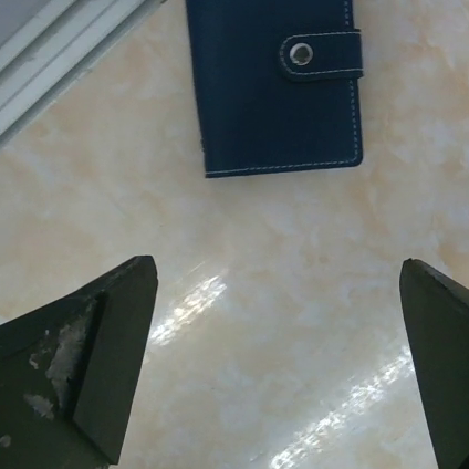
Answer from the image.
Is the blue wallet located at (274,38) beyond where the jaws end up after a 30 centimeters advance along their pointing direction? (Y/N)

N

